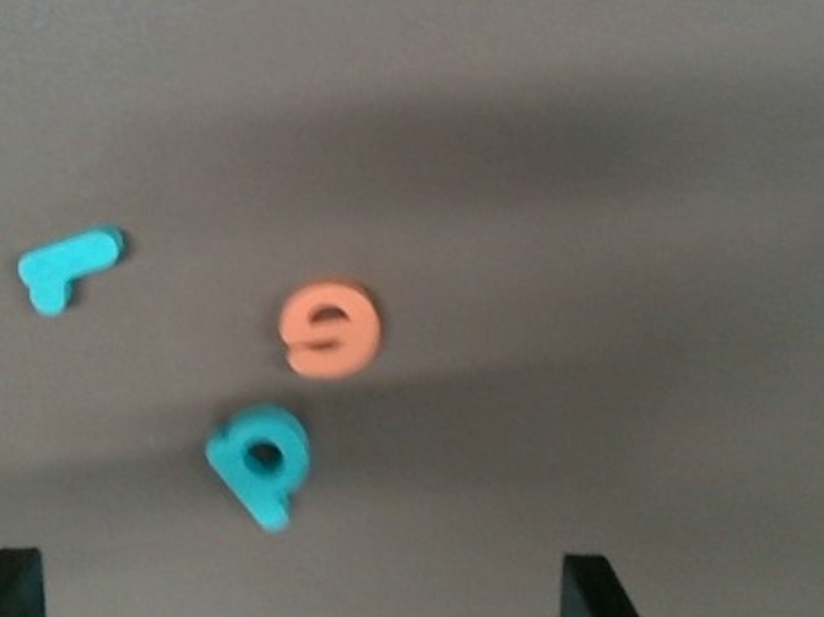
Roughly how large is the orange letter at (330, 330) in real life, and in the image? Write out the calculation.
Actual span ~ 2.6 cm
Opposite edges: (280, 330), (380, 330)
Span in pixels = 380 - 280 = 100 px
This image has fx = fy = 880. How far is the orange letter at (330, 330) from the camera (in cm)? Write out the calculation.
Depth = focal length * actual span / span in pixels = 880 * 2.6 / 100 = 22.9 cm
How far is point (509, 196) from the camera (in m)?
0.231
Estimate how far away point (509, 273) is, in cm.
23.7
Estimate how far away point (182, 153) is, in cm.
22.1
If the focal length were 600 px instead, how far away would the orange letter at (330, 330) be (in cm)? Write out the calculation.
Depth = focal length * actual span / span in pixels = 600 * 2.6 / 100 = 15.6 cm
